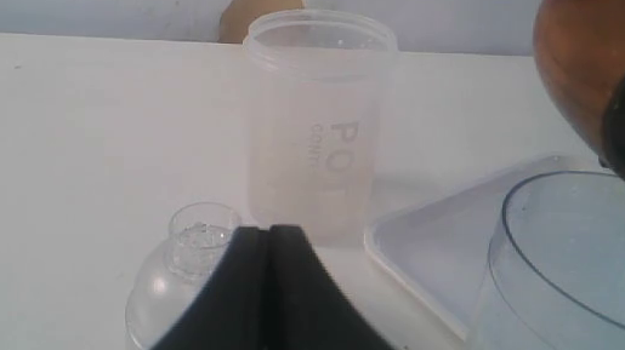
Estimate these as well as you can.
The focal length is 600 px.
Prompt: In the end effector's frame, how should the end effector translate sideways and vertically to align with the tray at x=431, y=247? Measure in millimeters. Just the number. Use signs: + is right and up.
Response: 116, -164

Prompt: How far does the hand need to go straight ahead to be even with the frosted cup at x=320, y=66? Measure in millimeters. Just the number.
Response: 232

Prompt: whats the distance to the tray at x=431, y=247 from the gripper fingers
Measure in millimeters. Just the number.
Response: 317

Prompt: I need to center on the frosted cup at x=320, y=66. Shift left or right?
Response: right

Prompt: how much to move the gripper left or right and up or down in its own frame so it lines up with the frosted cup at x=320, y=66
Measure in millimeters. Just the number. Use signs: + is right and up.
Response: 35, -31

